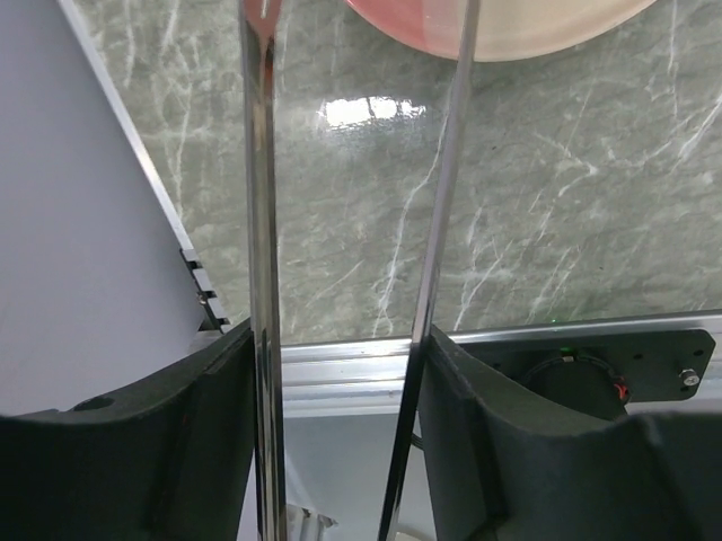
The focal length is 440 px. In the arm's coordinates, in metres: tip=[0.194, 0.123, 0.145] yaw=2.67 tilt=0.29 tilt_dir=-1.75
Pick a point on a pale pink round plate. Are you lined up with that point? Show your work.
Pale pink round plate: at (517, 28)
Spot straight below the gripper: (372, 171)
Error right in the picture: about 0.067 m
Error up in the picture: about 0.078 m
Picture right, in the arm's axes = (cos(yaw), sin(yaw)) = (cos(2.67), sin(2.67)) = (-0.891, 0.454)
Picture up, in the arm's axes = (-sin(yaw), cos(yaw)) = (-0.454, -0.891)
Move = error right * picture right + error up * picture up = 0.067 * (-0.891, 0.454) + 0.078 * (-0.454, -0.891) = (-0.095, -0.039) m
New position = tip + move = (0.194, 0.123) + (-0.095, -0.039) = (0.099, 0.084) m
Length of the move = sqrt((-0.095)^2 + (-0.039)^2) = 0.103 m
Lined up (within 0.02 m)? 0.103 >= 0.02, so no
